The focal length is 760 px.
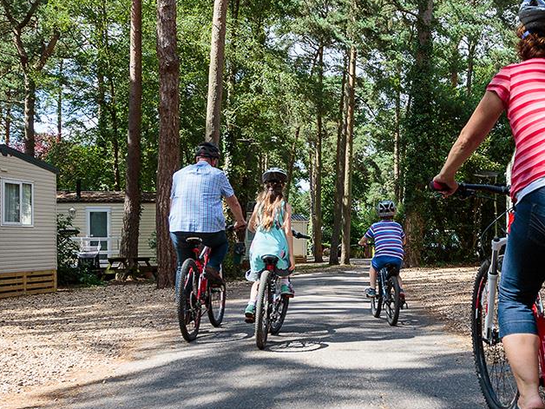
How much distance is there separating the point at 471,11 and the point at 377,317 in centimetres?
2058

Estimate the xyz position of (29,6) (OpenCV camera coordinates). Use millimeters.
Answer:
(-8760, -7320, 29848)

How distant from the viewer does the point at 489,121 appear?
2.81 meters

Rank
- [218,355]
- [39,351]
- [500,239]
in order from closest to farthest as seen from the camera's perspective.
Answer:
[500,239] → [218,355] → [39,351]

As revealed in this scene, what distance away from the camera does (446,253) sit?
26793mm

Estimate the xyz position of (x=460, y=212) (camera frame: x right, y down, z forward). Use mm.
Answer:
(6807, 286, 26757)

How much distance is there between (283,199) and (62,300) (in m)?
8.83

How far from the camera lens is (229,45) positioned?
104 feet

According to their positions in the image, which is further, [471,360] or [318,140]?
[318,140]

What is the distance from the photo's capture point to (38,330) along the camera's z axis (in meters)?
9.69

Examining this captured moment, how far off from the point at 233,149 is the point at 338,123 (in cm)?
1098

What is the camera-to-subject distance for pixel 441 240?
26.7m

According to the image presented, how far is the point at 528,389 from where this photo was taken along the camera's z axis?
2.72 meters

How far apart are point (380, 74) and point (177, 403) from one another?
93.8 ft

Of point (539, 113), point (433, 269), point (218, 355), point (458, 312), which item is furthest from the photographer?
point (433, 269)

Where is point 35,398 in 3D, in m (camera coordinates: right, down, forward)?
(-1.56, 1.30, 5.43)

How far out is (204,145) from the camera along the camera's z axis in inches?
297

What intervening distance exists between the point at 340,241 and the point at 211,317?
28677 millimetres

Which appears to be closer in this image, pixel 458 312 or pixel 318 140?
pixel 458 312

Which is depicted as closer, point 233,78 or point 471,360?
point 471,360

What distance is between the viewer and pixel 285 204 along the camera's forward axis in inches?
296

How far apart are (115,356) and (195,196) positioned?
1606 mm

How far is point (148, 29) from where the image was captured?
33819 millimetres
